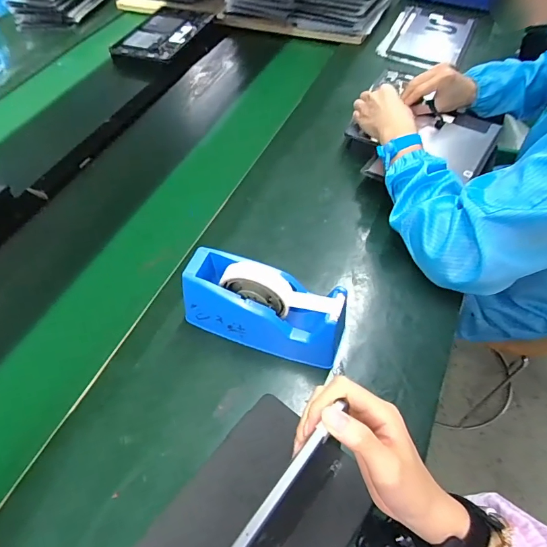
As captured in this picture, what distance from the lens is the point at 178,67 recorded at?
982 mm

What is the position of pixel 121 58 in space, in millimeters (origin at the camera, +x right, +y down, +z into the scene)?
(-377, -525, 1008)

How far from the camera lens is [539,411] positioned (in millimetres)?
1138

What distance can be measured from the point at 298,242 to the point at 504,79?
53.8cm

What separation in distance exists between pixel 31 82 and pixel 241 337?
3.025 ft

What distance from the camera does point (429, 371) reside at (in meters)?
0.487

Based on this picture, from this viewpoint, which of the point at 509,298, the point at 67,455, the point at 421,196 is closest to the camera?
the point at 67,455

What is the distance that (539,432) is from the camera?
110.7cm

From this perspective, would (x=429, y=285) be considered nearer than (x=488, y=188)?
No

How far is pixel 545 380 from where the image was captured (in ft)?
3.816

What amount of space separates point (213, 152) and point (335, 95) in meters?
0.336

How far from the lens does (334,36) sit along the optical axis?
104.6cm

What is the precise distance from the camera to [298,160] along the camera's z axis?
2.421ft

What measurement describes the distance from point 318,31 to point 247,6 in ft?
0.689

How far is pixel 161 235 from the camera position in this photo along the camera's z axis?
0.655 m

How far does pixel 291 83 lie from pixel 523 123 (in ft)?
1.778

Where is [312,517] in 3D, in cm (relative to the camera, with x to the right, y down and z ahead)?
(3.9, 24.3, 36.6)

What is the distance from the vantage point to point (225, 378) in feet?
1.553

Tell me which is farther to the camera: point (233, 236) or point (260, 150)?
point (260, 150)

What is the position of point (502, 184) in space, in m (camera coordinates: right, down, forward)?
(0.287, -0.108, 0.502)

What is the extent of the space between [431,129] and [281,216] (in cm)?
35.8

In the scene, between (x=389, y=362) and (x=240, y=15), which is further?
(x=240, y=15)

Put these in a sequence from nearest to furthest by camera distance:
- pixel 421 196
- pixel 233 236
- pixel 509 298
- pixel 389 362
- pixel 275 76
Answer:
pixel 389 362 → pixel 421 196 → pixel 233 236 → pixel 509 298 → pixel 275 76
